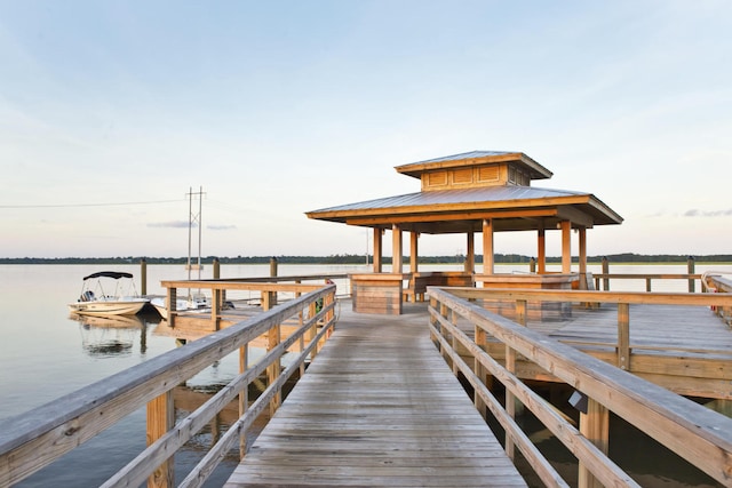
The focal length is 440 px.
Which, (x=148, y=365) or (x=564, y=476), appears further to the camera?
(x=564, y=476)

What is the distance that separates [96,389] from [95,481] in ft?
26.0

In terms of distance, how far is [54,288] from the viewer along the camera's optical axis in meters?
56.9

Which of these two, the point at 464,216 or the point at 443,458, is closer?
the point at 443,458

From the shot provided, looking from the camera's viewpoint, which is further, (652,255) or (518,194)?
(652,255)

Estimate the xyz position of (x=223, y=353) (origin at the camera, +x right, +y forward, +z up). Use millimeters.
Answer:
(-891, 2729, -687)

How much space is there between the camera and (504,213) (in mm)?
10586

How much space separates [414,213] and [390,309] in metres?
2.62

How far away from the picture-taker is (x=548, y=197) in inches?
374

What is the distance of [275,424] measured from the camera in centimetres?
386

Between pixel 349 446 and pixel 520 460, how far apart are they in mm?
4114

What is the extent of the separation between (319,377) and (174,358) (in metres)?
3.66

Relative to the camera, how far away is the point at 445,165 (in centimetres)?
1359

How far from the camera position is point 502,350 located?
6941mm

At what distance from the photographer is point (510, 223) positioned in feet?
46.5

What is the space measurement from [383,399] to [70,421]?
12.1 ft

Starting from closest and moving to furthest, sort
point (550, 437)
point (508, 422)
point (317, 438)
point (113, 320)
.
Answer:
point (508, 422)
point (317, 438)
point (550, 437)
point (113, 320)

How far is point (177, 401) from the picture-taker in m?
11.4

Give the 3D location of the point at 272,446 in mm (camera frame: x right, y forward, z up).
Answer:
(-725, 3395, -1576)

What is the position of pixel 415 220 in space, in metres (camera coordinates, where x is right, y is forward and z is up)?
(1.35, 11.84, 0.65)

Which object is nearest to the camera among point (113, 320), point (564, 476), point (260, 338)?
point (564, 476)

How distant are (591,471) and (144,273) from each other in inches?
1272

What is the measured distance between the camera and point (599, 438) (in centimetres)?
174
